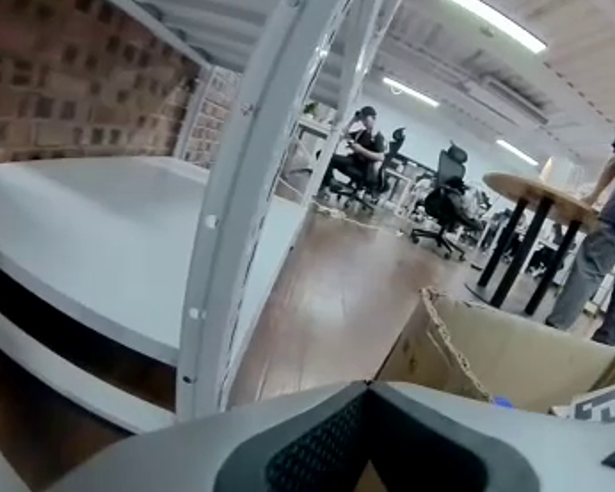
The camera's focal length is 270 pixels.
> Which object has the greater depth, the point at 342,350 or the point at 530,265?
The point at 530,265
> Quick one: depth of the point at 409,286?
1167 millimeters
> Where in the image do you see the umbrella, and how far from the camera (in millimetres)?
I can't find the umbrella in this picture.
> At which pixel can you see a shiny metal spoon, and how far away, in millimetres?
This image doesn't seem to have a shiny metal spoon in it.
